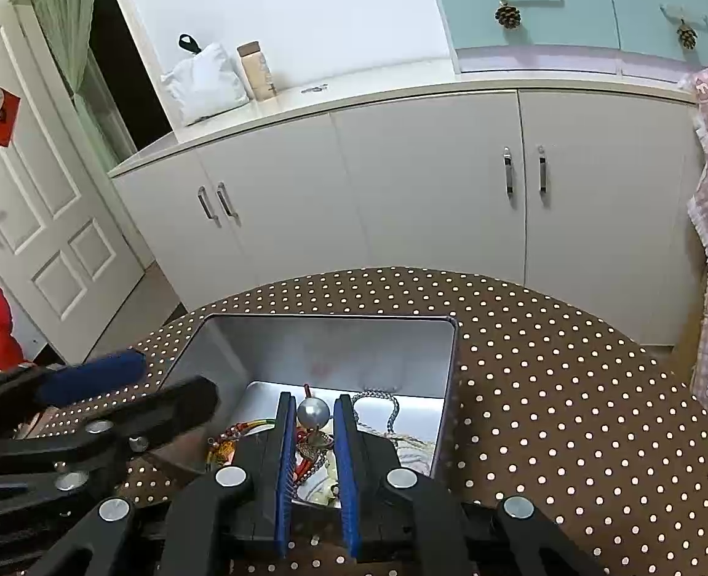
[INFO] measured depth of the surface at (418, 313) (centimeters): 26.9
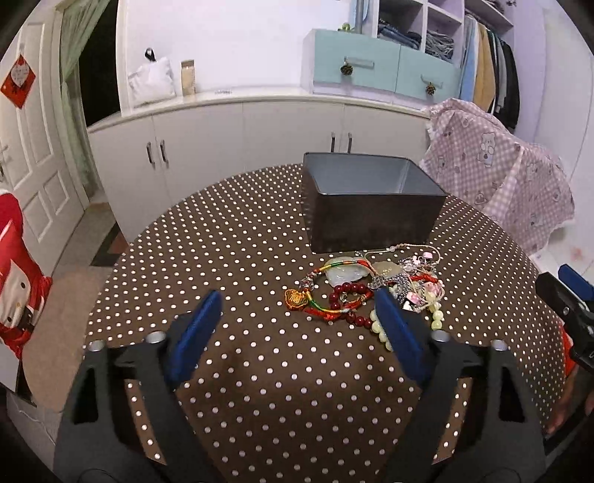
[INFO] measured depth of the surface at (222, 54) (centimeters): 90.3
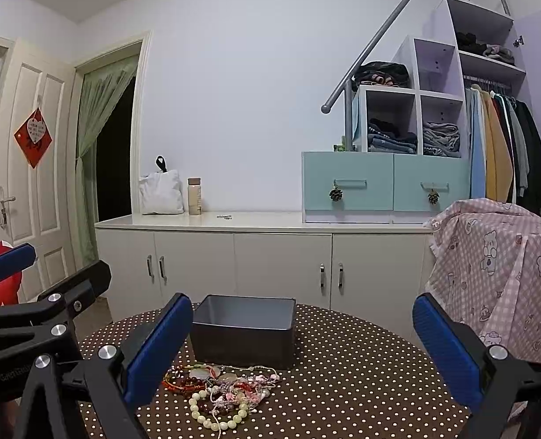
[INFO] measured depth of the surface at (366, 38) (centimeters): 124.9
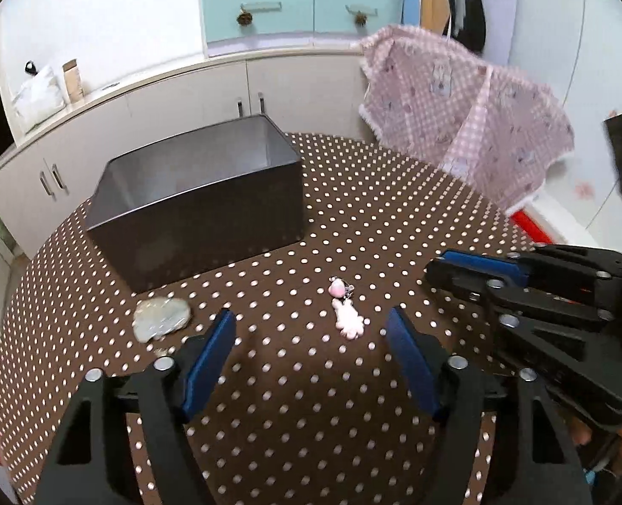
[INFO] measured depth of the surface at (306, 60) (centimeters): 66.4
